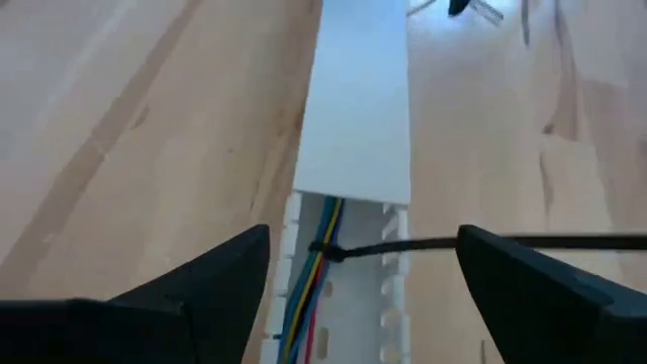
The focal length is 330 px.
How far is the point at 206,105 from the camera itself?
0.690 ft

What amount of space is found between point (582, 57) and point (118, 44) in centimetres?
38.9

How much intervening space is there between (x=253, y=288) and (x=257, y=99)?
158 mm

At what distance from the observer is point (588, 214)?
22.1 cm

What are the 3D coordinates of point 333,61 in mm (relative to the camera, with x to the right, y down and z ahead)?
(3, -66, 172)

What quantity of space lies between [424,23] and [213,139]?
20.8 cm

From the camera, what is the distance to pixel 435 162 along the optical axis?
0.720 feet

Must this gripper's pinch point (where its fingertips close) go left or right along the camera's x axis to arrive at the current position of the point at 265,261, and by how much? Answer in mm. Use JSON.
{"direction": "left", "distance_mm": 29}

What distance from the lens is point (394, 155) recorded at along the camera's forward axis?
0.15 meters

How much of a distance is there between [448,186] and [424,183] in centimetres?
1.7

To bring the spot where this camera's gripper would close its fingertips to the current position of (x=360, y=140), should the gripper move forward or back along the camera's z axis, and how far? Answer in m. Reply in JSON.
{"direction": "forward", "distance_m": 0.045}

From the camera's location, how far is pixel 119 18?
231 millimetres

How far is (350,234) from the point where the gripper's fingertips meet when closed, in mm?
76

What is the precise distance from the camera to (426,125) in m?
0.23

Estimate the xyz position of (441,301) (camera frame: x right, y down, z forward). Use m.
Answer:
(0.063, 0.063, 0.178)

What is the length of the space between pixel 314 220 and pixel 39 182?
0.482 feet

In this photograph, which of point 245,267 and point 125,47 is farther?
point 125,47

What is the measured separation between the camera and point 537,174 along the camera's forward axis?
9.03 inches

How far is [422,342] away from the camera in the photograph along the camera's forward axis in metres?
0.17

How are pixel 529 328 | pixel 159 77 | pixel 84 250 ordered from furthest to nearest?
1. pixel 159 77
2. pixel 84 250
3. pixel 529 328

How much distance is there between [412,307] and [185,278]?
0.14 metres

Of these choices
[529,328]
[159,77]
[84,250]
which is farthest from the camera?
[159,77]

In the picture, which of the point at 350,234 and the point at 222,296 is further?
the point at 350,234

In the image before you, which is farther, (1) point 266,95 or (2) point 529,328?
(1) point 266,95

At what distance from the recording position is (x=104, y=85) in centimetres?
20.5

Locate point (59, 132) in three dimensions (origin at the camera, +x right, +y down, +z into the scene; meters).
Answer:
(-0.153, -0.030, 0.185)

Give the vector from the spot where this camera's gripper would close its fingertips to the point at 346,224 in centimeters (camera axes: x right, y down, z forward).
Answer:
(0.1, 0.3, 7.7)
